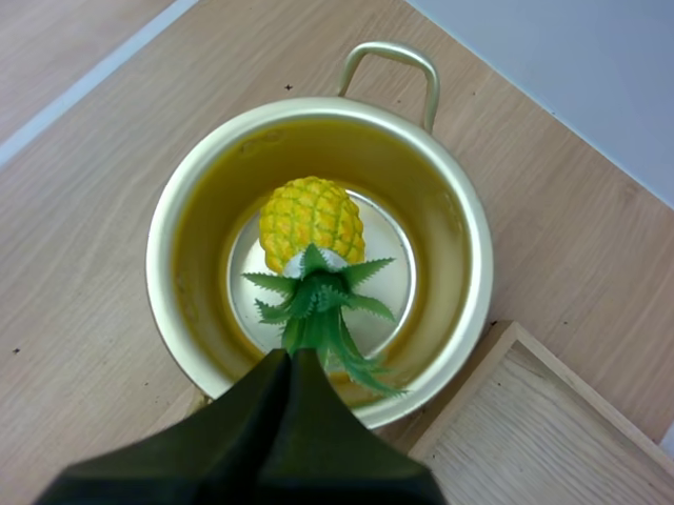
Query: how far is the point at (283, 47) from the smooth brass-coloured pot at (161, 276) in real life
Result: It's about 19.8 cm.
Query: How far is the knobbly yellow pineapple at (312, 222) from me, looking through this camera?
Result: Approximately 20.6 cm.
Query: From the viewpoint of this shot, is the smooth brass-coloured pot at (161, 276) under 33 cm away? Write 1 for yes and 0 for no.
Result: 1
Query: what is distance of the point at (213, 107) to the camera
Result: The camera is 28.2 cm from the point at (213, 107).
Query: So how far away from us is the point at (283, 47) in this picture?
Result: That's 29.5 cm.
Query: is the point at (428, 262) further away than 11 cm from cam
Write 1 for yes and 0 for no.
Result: 1
